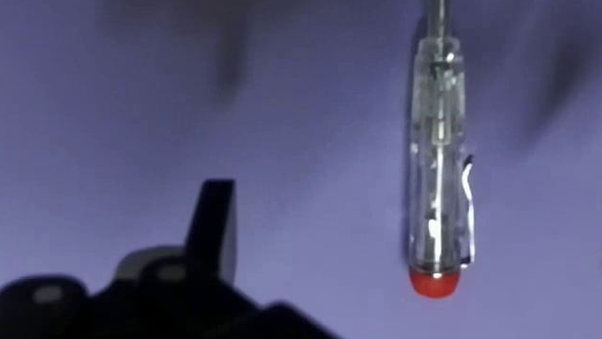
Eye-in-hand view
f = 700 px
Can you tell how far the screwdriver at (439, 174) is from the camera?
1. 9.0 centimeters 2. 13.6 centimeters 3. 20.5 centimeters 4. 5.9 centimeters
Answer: 3
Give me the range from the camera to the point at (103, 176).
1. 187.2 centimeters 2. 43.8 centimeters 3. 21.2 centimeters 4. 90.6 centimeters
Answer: 3
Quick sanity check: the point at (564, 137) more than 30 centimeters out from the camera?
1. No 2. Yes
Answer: 1
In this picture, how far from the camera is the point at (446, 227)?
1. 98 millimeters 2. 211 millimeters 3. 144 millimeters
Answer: 2
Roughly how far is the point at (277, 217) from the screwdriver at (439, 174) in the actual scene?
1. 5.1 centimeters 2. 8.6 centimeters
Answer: 1
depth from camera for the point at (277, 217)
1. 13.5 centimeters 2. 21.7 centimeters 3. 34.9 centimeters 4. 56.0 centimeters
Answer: 2
